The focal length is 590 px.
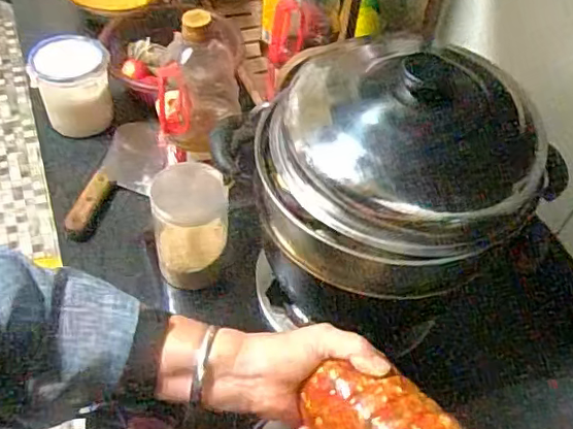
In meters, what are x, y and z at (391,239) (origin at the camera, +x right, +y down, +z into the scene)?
(0.088, 0.021, 0.490)

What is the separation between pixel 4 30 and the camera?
2.22 m

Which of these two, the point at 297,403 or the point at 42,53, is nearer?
the point at 297,403

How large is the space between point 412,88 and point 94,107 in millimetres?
504

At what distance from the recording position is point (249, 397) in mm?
461

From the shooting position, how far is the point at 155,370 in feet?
1.49

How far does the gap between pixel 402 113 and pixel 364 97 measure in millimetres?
55

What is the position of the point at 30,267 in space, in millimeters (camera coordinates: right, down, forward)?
(-190, 39, 443)

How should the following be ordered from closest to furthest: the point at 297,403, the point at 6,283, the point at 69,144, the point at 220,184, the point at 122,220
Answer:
1. the point at 6,283
2. the point at 297,403
3. the point at 220,184
4. the point at 122,220
5. the point at 69,144

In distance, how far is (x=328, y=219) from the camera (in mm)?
510

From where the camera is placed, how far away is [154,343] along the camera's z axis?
457mm

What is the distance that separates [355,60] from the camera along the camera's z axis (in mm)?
579

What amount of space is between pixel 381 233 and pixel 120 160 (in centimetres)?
48.9

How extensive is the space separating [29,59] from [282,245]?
18.89 inches

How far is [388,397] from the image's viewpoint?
0.43 m

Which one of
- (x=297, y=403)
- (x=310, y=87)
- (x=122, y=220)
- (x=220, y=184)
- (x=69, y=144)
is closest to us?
(x=297, y=403)

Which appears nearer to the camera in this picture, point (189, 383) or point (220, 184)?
point (189, 383)

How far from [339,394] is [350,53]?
1.087ft

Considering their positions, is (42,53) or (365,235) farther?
(42,53)

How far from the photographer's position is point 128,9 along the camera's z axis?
0.99 metres

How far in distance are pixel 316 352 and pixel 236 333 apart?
2.63 inches

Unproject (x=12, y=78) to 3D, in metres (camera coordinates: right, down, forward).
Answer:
(-0.960, -0.477, 2.070)

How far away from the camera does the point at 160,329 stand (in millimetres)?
461
